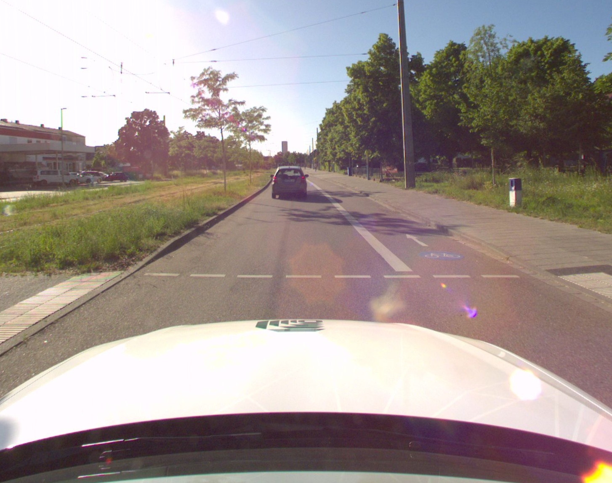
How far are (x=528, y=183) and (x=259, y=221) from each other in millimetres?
12495

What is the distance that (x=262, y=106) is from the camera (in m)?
28.0

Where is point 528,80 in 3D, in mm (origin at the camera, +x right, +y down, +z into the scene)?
(16152, -11588, 29020)

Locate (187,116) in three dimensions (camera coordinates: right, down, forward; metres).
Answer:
(-5.31, -5.40, 17.15)

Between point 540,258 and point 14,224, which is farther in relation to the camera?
point 14,224

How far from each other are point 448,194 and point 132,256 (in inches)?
540

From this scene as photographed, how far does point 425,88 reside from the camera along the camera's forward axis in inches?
1462

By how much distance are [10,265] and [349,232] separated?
22.1 feet

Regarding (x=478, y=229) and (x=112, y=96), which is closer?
(x=478, y=229)

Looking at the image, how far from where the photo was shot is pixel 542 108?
25620mm

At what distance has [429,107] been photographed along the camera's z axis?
35.3m

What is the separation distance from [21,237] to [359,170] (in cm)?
4069

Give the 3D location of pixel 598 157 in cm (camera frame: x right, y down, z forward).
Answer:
(1995, -581, 2857)

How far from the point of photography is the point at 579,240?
25.7ft

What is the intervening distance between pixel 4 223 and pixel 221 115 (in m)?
9.05

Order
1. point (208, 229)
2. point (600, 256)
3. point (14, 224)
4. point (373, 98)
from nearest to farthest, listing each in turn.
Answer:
point (600, 256) → point (208, 229) → point (14, 224) → point (373, 98)

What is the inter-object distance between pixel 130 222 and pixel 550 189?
13437mm

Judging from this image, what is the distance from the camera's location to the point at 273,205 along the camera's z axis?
1631cm

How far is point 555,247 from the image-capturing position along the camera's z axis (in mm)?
7420

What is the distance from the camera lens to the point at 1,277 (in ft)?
19.0

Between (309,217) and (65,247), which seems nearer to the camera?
(65,247)

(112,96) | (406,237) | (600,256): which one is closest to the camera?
(600,256)

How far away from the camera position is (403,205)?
14.9m
